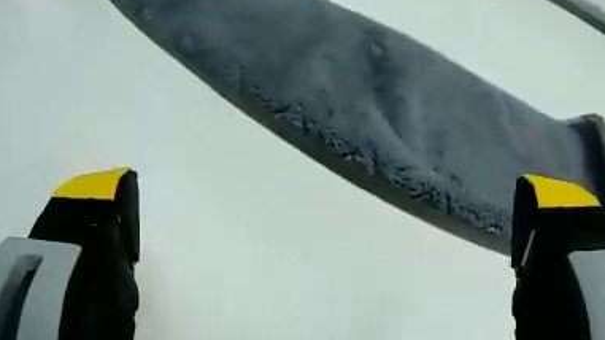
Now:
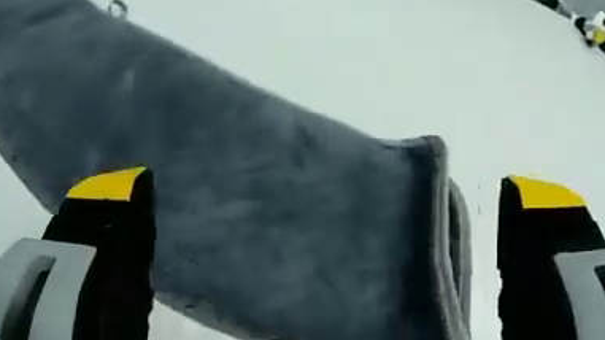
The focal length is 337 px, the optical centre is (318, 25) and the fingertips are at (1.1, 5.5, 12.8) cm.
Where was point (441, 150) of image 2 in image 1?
[603, 124]
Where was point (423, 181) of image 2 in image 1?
[587, 144]
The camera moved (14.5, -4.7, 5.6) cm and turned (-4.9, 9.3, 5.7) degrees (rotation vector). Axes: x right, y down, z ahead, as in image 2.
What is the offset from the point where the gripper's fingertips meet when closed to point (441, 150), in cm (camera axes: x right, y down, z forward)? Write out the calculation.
Match in image 1: (603, 124)
Lens distortion: too large to triangulate
Depth by eye ≈ 21.8 cm
Right of the camera ≈ 8.8 cm
Down from the camera ≈ 9.0 cm
Offset = (right, down, depth) - fingertips = (8.8, 9.0, 21.8) - (1.1, 5.5, 12.8) = (7.7, 3.5, 9.0) cm
Is that point where the fingertips would close? no
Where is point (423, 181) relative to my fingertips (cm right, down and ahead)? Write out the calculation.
Match in image 1: (587, 144)
Lens distortion: too large to triangulate
Depth by eye ≈ 21.8 cm
Right of the camera ≈ 7.6 cm
Down from the camera ≈ 11.4 cm
Offset = (right, down, depth) - fingertips = (7.6, 11.4, 21.8) - (1.1, 5.5, 12.8) = (6.5, 5.9, 9.0) cm
Is that point where the fingertips would close? no
